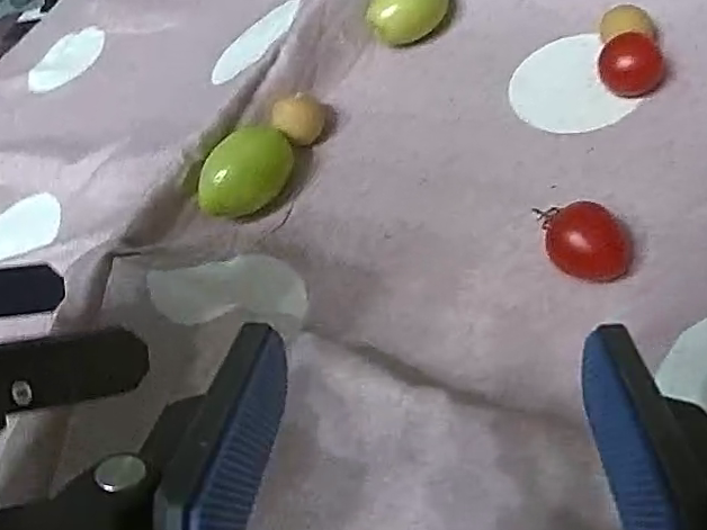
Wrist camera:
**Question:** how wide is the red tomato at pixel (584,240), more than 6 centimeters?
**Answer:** No

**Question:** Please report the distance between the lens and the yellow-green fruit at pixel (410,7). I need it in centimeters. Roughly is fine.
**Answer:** Maybe 37 centimeters.

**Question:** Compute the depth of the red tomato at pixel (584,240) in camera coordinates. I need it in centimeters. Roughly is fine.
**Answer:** 24 centimeters, roughly.

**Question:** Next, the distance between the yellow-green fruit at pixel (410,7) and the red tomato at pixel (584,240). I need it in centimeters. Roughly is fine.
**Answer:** Estimated: 18 centimeters.

